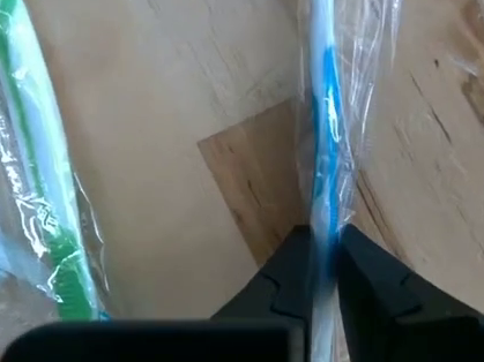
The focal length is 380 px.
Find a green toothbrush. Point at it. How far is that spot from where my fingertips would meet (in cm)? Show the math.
Where the fingertips would meet: pixel (328, 237), depth ~ 10.9 cm
Green toothbrush: pixel (15, 47), depth ~ 10.2 cm
Ahead = object depth - fingertip depth = 10.2 - 10.9 = -0.7 cm
Right of the fingertips ~ -8.7 cm
Down from the fingertips ~ -5.3 cm
Total distance = sqrt(ahead**2 + right**2 + down**2) = sqrt((-0.7)**2 + (-8.7)**2 + (-5.3)**2) = 10.2 cm
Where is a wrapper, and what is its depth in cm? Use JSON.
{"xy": [8, 243], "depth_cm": 10.8}
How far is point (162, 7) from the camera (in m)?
0.107
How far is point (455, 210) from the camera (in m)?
0.111
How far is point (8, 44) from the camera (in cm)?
10.2
